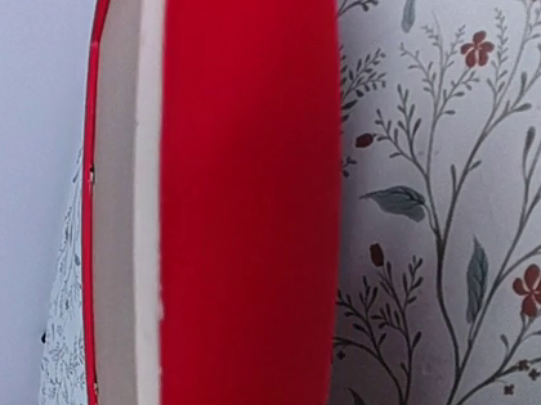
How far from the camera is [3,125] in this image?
47.9 centimetres

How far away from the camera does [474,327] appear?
13.8cm

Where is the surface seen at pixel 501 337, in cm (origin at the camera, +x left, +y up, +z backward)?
(-7.9, -4.3, -13.0)

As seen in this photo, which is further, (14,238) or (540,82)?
(14,238)

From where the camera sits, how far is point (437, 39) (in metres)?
0.162

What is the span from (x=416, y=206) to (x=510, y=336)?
0.060m

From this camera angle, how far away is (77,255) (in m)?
0.478

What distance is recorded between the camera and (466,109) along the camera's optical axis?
150mm

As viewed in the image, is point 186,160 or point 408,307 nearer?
point 186,160

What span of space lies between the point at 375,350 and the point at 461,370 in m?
0.039

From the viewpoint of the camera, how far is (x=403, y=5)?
0.575ft

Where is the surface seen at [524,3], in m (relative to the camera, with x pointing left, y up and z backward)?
(-0.094, 0.073, -0.133)

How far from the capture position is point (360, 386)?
170mm

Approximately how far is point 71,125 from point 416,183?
0.494 meters

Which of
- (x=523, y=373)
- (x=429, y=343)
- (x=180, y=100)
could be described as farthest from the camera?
(x=429, y=343)

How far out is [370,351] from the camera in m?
0.169

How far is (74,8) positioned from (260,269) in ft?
1.787

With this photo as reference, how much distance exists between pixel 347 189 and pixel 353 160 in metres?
0.013

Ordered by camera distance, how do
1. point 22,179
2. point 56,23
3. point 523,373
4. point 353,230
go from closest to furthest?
point 523,373 → point 353,230 → point 56,23 → point 22,179

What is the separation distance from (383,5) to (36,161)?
0.496 meters

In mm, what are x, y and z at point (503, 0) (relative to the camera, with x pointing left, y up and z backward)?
(-89, 76, -139)

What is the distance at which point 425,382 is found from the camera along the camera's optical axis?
0.148m

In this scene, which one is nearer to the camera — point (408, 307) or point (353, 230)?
point (408, 307)
